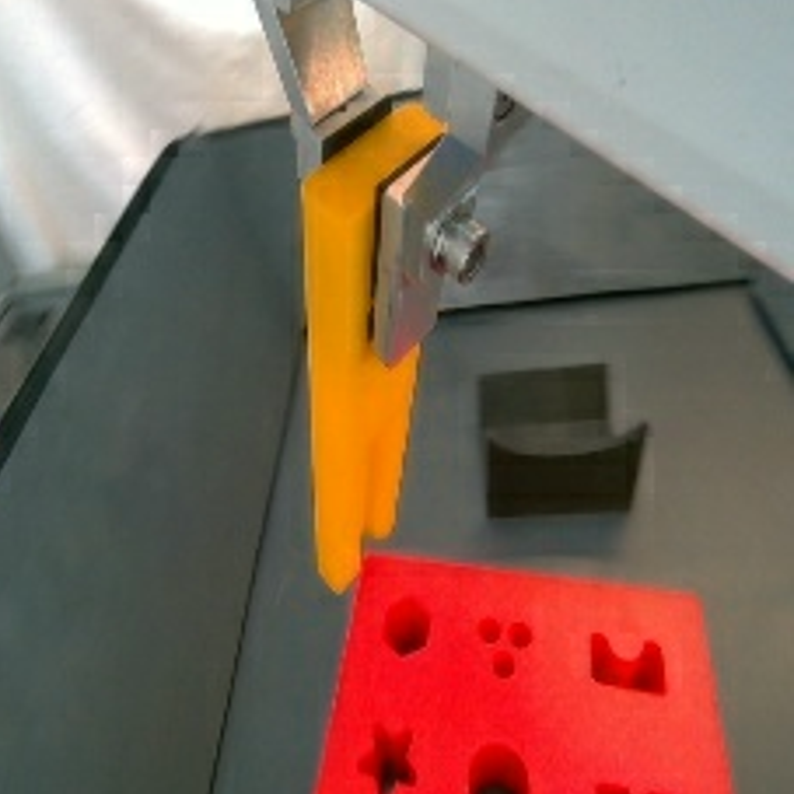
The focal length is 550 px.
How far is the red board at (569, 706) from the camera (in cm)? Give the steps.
True span ≈ 22.8 cm
Edges: (337, 706), (715, 706)
Apparent span = 715 − 337 = 378 px
Depth = focal length × true span / apparent span = 550 × 22.8 / 378 = 33.2 cm
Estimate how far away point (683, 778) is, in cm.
30.3
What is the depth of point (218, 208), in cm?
65.8
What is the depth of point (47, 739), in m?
0.341
